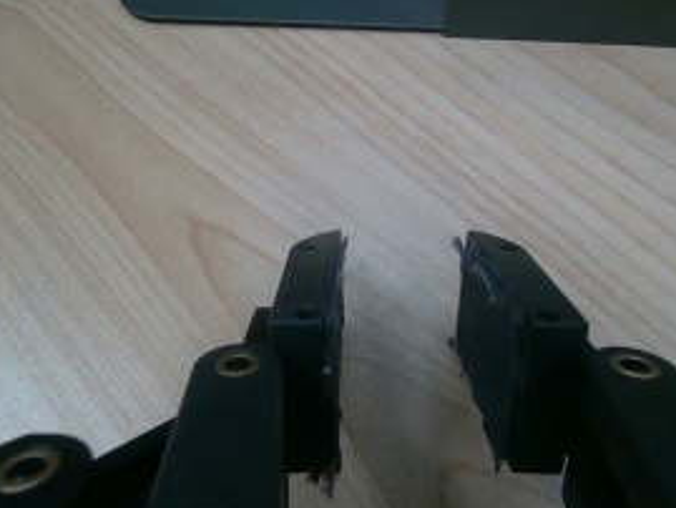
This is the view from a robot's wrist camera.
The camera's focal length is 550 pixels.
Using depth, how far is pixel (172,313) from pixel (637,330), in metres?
0.096
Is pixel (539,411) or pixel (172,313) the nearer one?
pixel (539,411)
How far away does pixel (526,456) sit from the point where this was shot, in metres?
0.072
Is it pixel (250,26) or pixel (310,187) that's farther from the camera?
pixel (250,26)
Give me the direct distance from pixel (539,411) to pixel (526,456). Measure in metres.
0.008
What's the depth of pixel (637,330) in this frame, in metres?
0.109
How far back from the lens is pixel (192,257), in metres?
0.124
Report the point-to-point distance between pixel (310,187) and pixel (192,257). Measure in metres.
0.032
